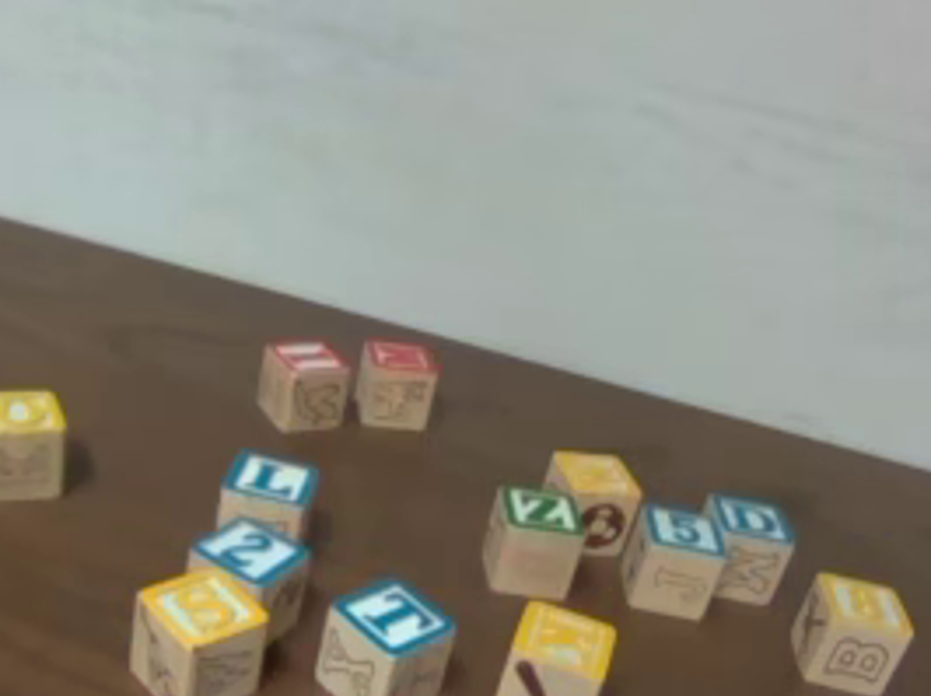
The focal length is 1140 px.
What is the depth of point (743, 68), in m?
0.54
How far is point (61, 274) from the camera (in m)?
0.60
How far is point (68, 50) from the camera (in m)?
0.60
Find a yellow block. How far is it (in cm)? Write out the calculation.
Pixel: (572, 641)
Edges: (523, 626), (610, 655)
Span in the image = sqrt((610 - 523)^2 + (655 - 626)^2) = 92 px
Real span: about 2.8 cm
Depth = focal length * real span / span in the image = 1140 * 2.8 / 92 = 34.7 cm
